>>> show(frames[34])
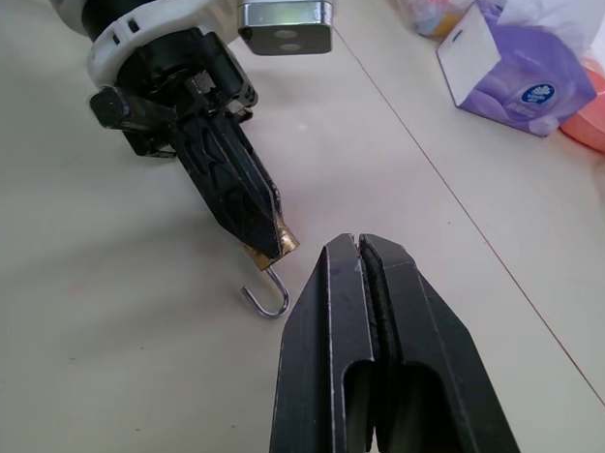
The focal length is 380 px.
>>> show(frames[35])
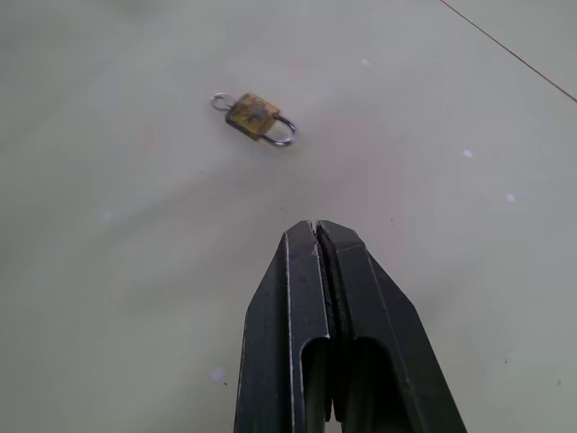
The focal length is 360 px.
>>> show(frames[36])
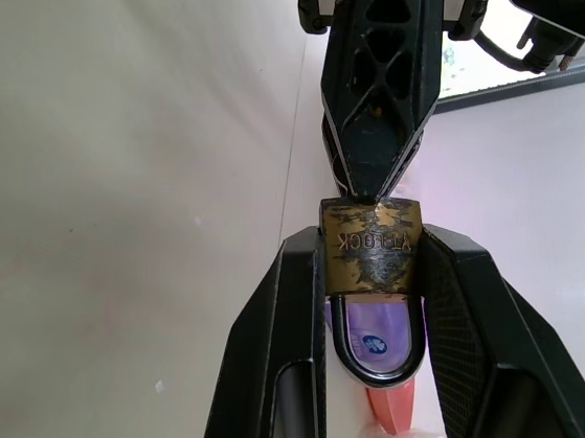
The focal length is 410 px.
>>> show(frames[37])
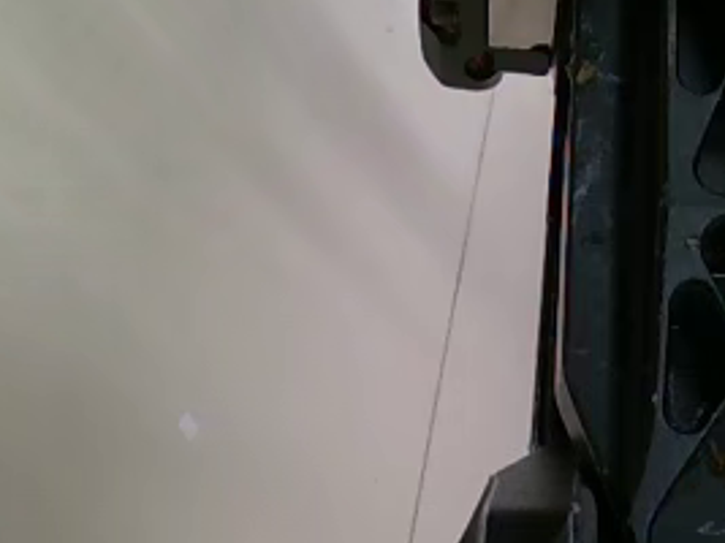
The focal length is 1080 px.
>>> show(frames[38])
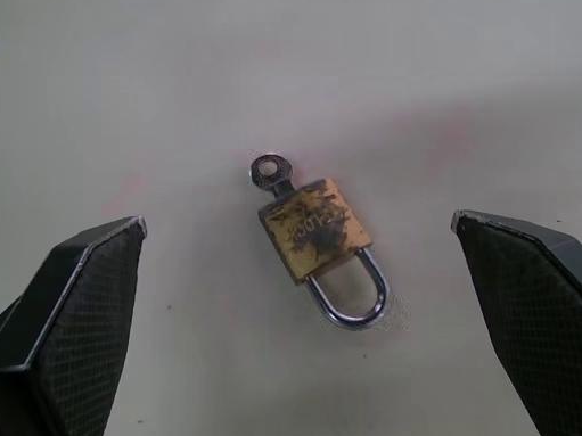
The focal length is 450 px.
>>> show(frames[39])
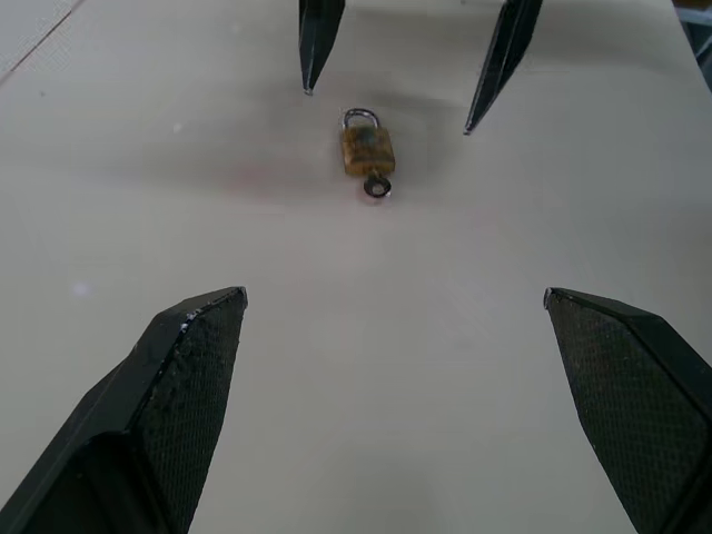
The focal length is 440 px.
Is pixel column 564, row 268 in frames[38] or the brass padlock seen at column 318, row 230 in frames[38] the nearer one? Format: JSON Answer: {"value": "pixel column 564, row 268 in frames[38]"}
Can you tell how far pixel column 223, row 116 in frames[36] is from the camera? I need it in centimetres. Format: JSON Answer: {"value_cm": 31.5}
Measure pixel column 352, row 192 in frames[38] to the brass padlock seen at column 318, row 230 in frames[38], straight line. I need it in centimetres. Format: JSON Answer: {"value_cm": 1.7}
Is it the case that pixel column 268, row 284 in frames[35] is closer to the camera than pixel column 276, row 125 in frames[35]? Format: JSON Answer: {"value": true}
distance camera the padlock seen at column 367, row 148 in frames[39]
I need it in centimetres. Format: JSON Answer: {"value_cm": 19.6}
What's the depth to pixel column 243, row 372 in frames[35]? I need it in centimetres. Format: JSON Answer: {"value_cm": 5.6}
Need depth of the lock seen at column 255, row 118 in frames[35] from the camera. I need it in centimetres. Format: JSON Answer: {"value_cm": 20.8}
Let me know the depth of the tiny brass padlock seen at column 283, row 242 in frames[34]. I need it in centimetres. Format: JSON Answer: {"value_cm": 16.8}
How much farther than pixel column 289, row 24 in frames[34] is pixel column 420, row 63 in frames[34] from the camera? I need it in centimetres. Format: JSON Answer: {"value_cm": 25.2}
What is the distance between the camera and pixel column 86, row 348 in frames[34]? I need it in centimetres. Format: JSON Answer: {"value_cm": 14.1}
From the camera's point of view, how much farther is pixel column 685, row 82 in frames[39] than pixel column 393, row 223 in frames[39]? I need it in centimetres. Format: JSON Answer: {"value_cm": 5.9}
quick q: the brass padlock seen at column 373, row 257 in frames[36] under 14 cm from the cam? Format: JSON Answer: {"value": true}
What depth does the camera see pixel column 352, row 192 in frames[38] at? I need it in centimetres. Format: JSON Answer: {"value_cm": 12.8}
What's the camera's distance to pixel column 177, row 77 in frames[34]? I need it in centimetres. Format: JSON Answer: {"value_cm": 15.7}
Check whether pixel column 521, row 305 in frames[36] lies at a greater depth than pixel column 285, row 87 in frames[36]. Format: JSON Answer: {"value": false}
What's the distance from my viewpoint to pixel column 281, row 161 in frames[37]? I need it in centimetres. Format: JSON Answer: {"value_cm": 31.9}
